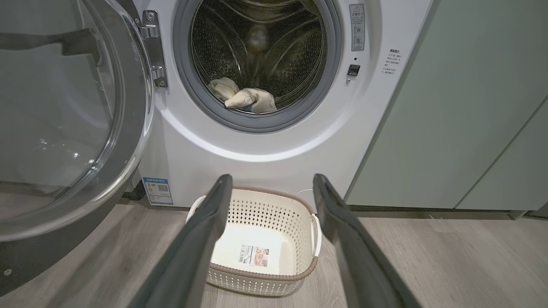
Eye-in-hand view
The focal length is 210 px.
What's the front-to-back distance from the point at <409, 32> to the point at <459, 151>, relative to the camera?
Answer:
17.9 cm farther.
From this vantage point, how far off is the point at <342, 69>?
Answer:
I'd estimate 42.3 cm.
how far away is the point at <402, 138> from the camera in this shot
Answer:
About 50.9 cm from the camera.
